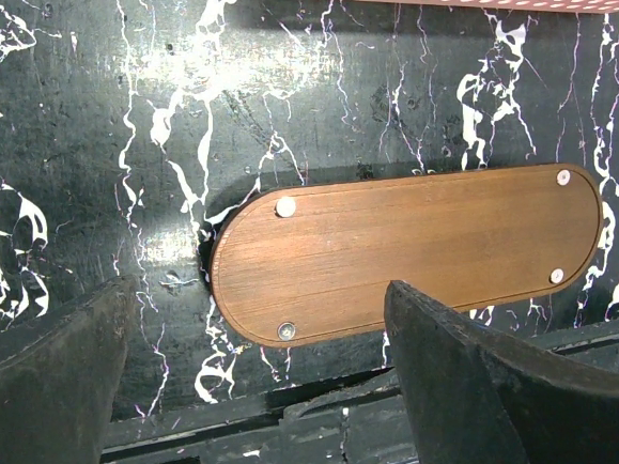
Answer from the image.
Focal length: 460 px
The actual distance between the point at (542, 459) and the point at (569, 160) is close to 14.9 inches.
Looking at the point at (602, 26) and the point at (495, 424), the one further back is the point at (602, 26).
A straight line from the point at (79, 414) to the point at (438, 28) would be 12.5 inches long.
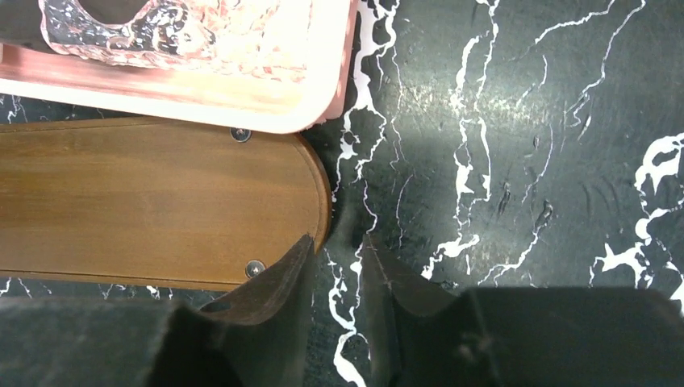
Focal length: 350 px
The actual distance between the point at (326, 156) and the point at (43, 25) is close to 5.2 inches.
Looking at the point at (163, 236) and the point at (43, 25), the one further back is the point at (163, 236).
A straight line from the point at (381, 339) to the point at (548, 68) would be 6.3 inches long.
